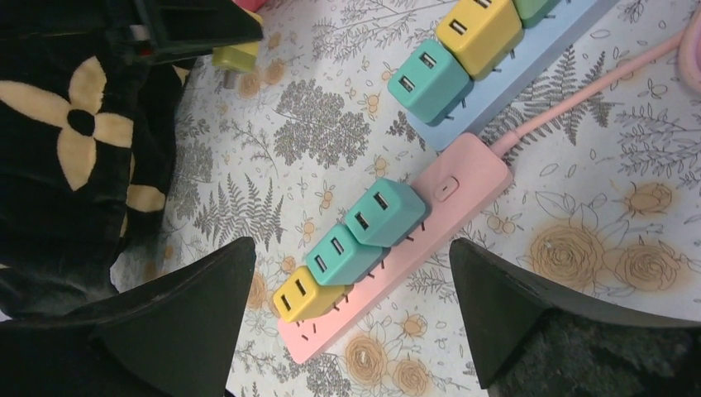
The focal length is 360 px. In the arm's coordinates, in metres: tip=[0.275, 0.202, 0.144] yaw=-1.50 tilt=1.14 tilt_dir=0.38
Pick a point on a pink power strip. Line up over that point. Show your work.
Pink power strip: at (465, 178)
Where the gripper would land: (460, 253)
Gap right in the picture ≈ 0.015 m
Gap up in the picture ≈ 0.048 m
Picture right, in the arm's axes = (cos(yaw), sin(yaw)) = (cos(-1.50), sin(-1.50)) = (0.071, -0.997)
Picture up, in the arm's axes = (-sin(yaw), cos(yaw)) = (0.997, 0.071)
Move = gap right · picture right + gap up · picture up = 0.015 · (0.071, -0.997) + 0.048 · (0.997, 0.071) = (0.049, -0.012) m
Target = tip + move = (0.275, 0.202) + (0.049, -0.012) = (0.324, 0.190) m
Length of the move = √(0.049² + (-0.012)²) = 0.050 m
Lined up already (within 0.02 m)? 0.050 ≥ 0.02, so no
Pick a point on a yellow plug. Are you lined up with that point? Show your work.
Yellow plug: at (302, 298)
Where the gripper would land: (460, 253)
Gap right in the picture ≈ -0.087 m
Gap up in the picture ≈ -0.030 m
Picture right, in the arm's axes = (cos(yaw), sin(yaw)) = (cos(-1.50), sin(-1.50)) = (0.071, -0.997)
Picture up, in the arm's axes = (-sin(yaw), cos(yaw)) = (0.997, 0.071)
Move = gap right · picture right + gap up · picture up = -0.087 · (0.071, -0.997) + (-0.030) · (0.997, 0.071) = (-0.036, 0.085) m
Target = tip + move = (0.275, 0.202) + (-0.036, 0.085) = (0.239, 0.287) m
Length of the move = √((-0.036)² + 0.085²) = 0.092 m
Lined up (within 0.02 m)? 0.092 ≥ 0.02, so no
